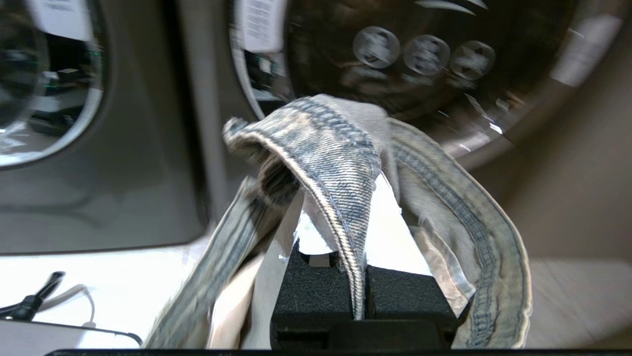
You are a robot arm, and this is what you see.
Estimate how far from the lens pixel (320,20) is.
40.3 centimeters.
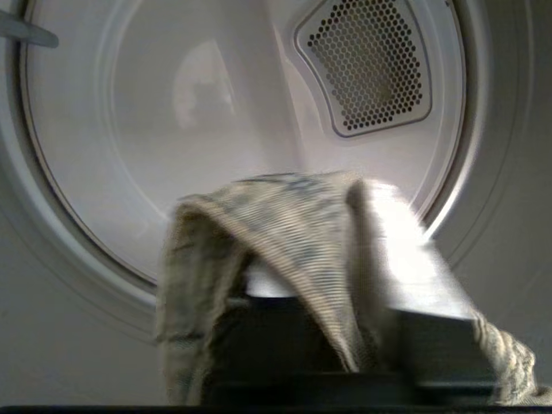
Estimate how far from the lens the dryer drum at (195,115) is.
52.2 centimeters.
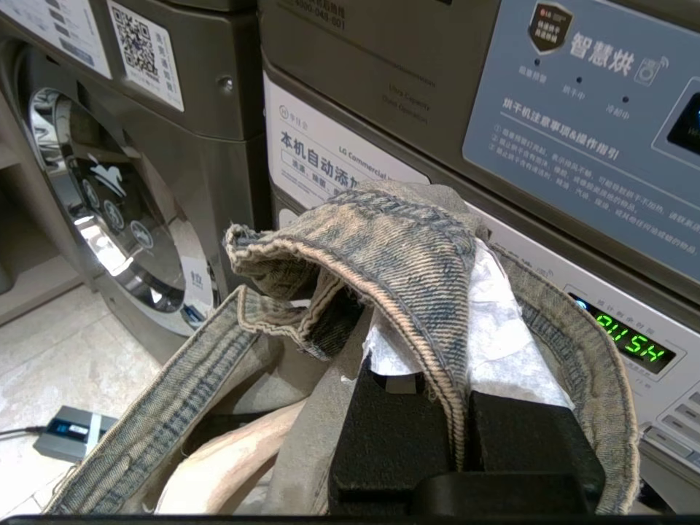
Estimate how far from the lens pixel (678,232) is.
21.7 centimeters.
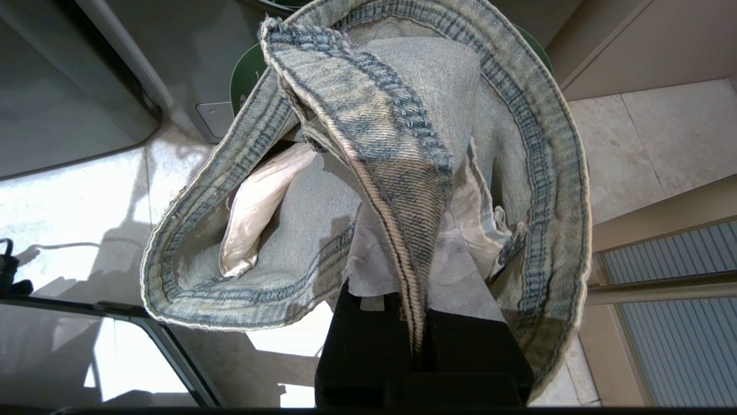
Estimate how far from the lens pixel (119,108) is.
57.1 centimeters.
